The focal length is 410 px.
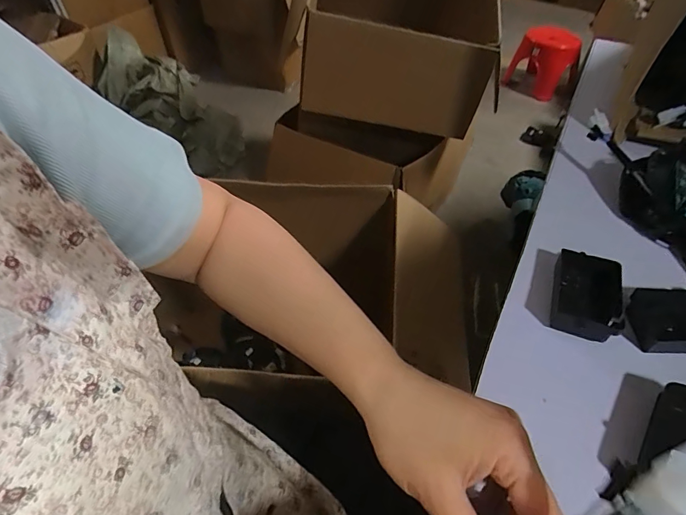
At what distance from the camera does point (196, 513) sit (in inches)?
8.98

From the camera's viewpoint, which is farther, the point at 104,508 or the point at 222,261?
the point at 222,261

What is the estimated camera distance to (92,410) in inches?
7.31

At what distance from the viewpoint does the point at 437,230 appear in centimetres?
92.5

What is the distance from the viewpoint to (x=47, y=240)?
182mm

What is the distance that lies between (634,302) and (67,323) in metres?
0.440

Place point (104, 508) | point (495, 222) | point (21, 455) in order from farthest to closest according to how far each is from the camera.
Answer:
point (495, 222) > point (104, 508) > point (21, 455)

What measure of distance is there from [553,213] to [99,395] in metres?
0.483

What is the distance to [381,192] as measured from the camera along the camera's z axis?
0.893 metres

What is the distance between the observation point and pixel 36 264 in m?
0.178

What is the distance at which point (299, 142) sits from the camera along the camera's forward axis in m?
1.239

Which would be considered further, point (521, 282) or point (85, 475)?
point (521, 282)

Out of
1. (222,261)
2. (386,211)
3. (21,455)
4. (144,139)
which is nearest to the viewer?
(21,455)

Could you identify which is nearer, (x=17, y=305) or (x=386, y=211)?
(x=17, y=305)

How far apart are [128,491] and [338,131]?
4.182ft

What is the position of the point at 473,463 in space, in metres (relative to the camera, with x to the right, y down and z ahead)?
(0.068, 0.105, 0.206)

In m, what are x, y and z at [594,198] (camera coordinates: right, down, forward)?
(0.316, -0.075, 0.496)

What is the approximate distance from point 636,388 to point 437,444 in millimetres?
229

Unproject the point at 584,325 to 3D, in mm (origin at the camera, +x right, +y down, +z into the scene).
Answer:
(208, 58, 339)

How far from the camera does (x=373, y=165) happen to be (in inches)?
46.20

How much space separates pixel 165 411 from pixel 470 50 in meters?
0.991

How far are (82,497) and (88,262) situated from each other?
10.1 cm

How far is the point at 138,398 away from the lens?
203mm
